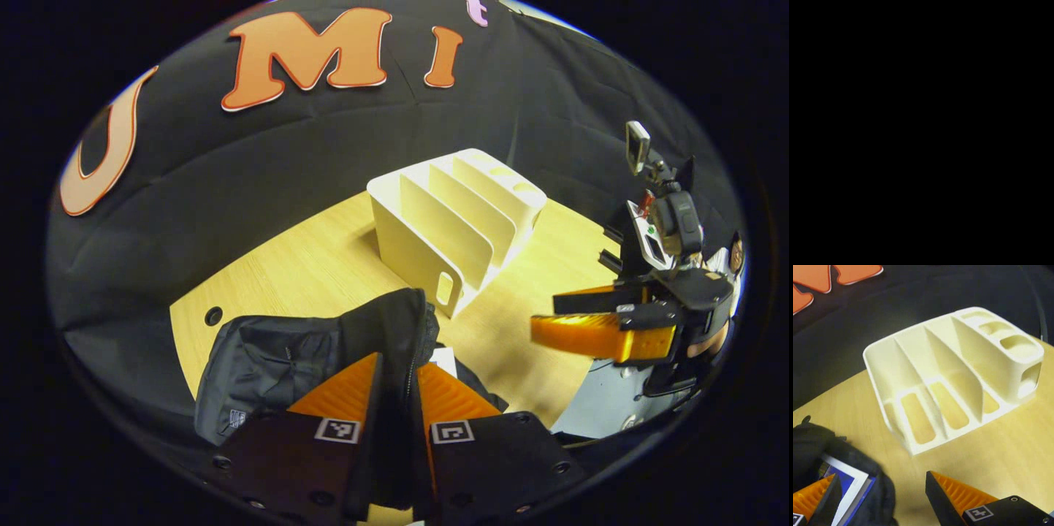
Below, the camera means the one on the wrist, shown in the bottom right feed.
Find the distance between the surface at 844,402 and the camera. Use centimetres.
51.6 cm
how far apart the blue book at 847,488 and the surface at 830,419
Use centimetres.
31.4 cm
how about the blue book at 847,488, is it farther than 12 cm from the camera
Yes
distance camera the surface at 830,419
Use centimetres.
47.3 cm
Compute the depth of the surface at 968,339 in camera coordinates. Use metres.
0.380 m
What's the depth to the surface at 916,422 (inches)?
14.4 in
